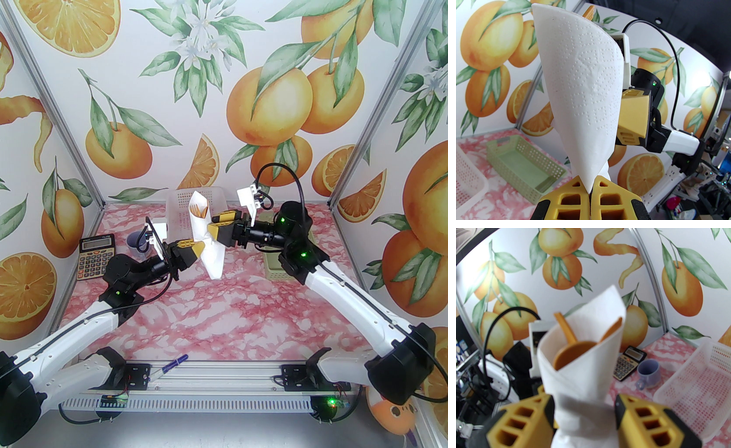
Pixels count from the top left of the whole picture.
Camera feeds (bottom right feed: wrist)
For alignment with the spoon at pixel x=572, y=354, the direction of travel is left.
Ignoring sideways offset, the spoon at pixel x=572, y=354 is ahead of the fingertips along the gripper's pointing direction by 1.5 centimetres.
